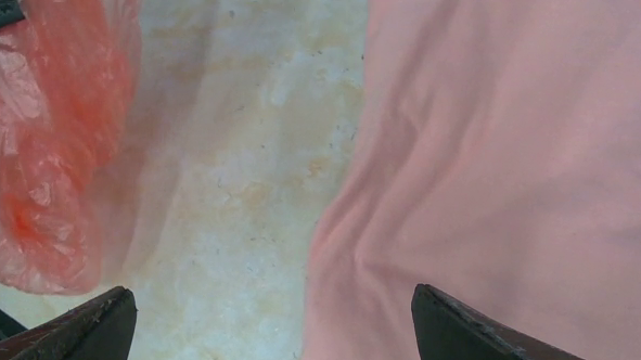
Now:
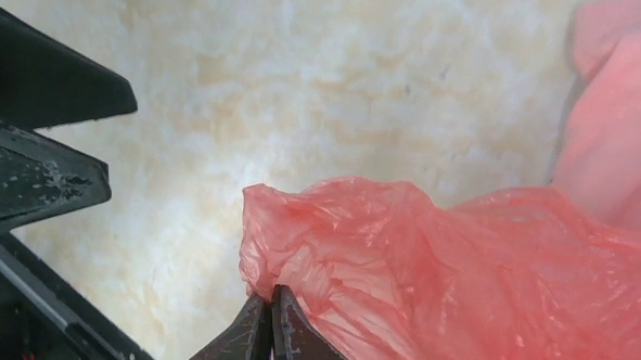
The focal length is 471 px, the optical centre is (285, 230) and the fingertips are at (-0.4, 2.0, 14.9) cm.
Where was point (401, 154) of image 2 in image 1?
[235, 77]
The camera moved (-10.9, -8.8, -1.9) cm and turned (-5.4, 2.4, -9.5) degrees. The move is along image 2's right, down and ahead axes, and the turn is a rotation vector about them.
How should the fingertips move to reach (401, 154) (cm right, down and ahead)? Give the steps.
Match in image 1: (235, 77)
Lens distortion: small
Without the rotation = (235, 77) rotated by (5.4, -2.4, 9.5) degrees = (244, 17)
Disparity in x = 244 - 401 = -157 px
Pixels from centre = 244 - 285 = -41 px
Depth = (focal length * move right - pixels from centre * move ahead) / disparity = (471 * (-10.9) - (-41) * (-1.9)) / (-157) = (-5133.9 - 77.9) / (-157) = -5211.8 / (-157) = 33.2 cm
Right of the camera = (x - centre x) * depth / focal length = (401 - 285) * 33.2 / 471 = 8.2 cm
Down from the camera = (y - centre y) * depth / focal length = (154 - 230) * 33.2 / 471 = -5.4 cm
From the fingertips = (right, down, depth) - fingertips = (8.2, -5.4, 33.2) - (-0.4, 2.0, 14.9) = (8.6, -7.4, 18.3) cm
Would closing now pinch that exact spot? no
